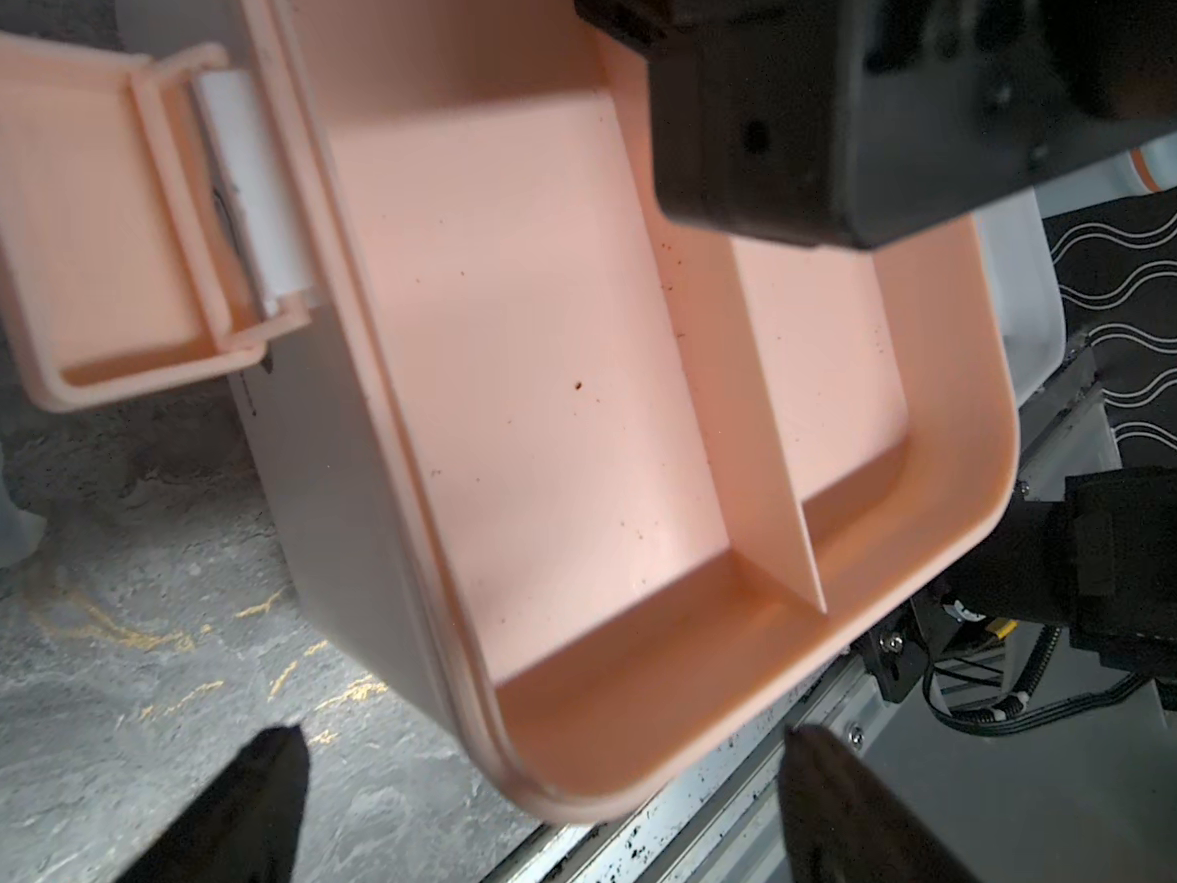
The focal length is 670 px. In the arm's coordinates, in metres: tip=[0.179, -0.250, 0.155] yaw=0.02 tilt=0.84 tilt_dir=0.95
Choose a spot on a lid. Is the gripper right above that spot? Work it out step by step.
Lid: pixel (93, 175)
Spot straight below the gripper: (494, 742)
Offset right in the picture ≈ -0.061 m
Offset up in the picture ≈ 0.080 m
Picture right, in the arm's axes = (cos(yaw), sin(yaw)) = (cos(0.02), sin(0.02)) = (1.000, 0.020)
Picture up, in the arm's axes = (-sin(yaw), cos(yaw)) = (-0.020, 1.000)
Move = offset right · picture right + offset up · picture up = -0.061 · (1.000, 0.020) + 0.080 · (-0.020, 1.000) = (-0.063, 0.079) m
Target = tip + move = (0.179, -0.250) + (-0.063, 0.079) = (0.116, -0.171) m
Length of the move = √((-0.063)² + 0.079²) = 0.101 m
Lined up (within 0.02 m)? 0.101 ≥ 0.02, so no
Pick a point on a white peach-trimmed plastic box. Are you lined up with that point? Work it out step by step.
White peach-trimmed plastic box: pixel (627, 445)
Spot straight below the gripper: (494, 742)
Offset right in the picture ≈ 0.047 m
Offset up in the picture ≈ 0.050 m
Picture right, in the arm's axes = (cos(yaw), sin(yaw)) = (cos(0.02), sin(0.02)) = (1.000, 0.020)
Picture up, in the arm's axes = (-sin(yaw), cos(yaw)) = (-0.020, 1.000)
Move = offset right · picture right + offset up · picture up = 0.047 · (1.000, 0.020) + 0.050 · (-0.020, 1.000) = (0.046, 0.051) m
Target = tip + move = (0.179, -0.250) + (0.046, 0.051) = (0.225, -0.199) m
Length of the move = √(0.046² + 0.051²) = 0.069 m
Lined up (within 0.02 m)? 0.069 ≥ 0.02, so no
